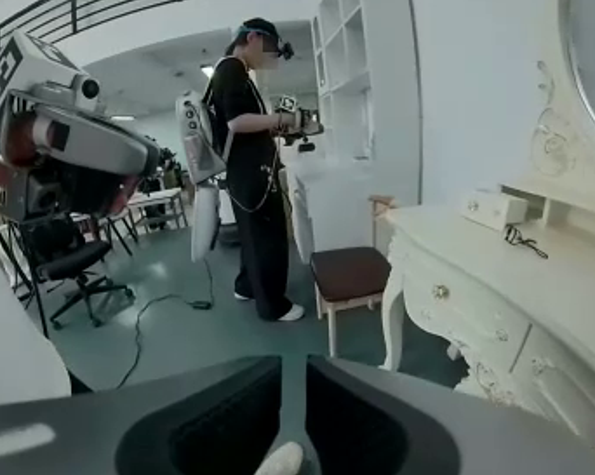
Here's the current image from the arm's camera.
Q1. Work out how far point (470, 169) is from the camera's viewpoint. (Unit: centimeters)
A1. 93.0 centimeters

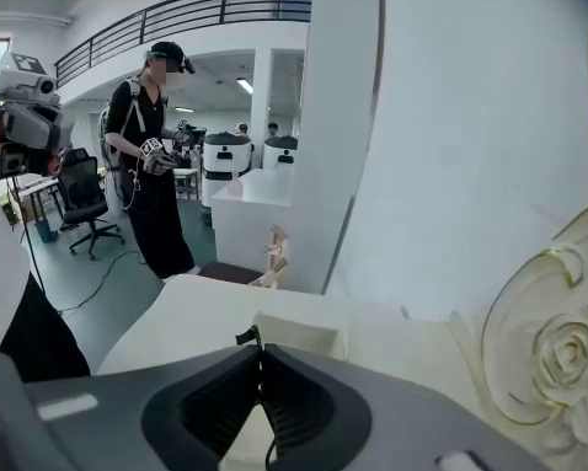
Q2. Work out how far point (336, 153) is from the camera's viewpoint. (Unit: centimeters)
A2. 69.6 centimeters

